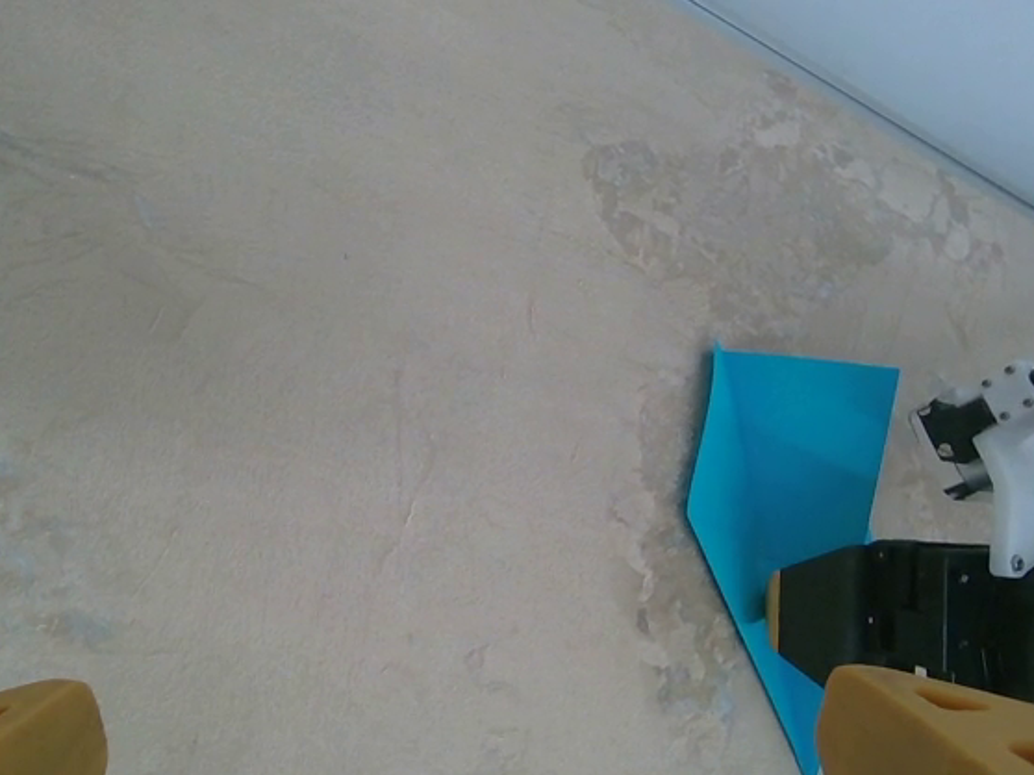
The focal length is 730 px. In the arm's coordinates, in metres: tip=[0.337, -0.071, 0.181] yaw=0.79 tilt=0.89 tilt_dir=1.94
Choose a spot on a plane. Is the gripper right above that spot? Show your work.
Plane: at (788, 482)
Spot straight below the gripper: (225, 693)
Gap right in the picture ≈ 0.268 m
Gap up in the picture ≈ 0.102 m
Picture right, in the arm's axes = (cos(yaw), sin(yaw)) = (cos(0.79), sin(0.79)) = (0.704, 0.710)
Picture up, in the arm's axes = (-sin(yaw), cos(yaw)) = (-0.710, 0.704)
Move = gap right · picture right + gap up · picture up = 0.268 · (0.704, 0.710) + 0.102 · (-0.710, 0.704) = (0.116, 0.262) m
Target = tip + move = (0.337, -0.071) + (0.116, 0.262) = (0.453, 0.191) m
Distance to move = √(0.116² + 0.262²) = 0.287 m
Lined up (within 0.02 m)? 0.287 ≥ 0.02, so no
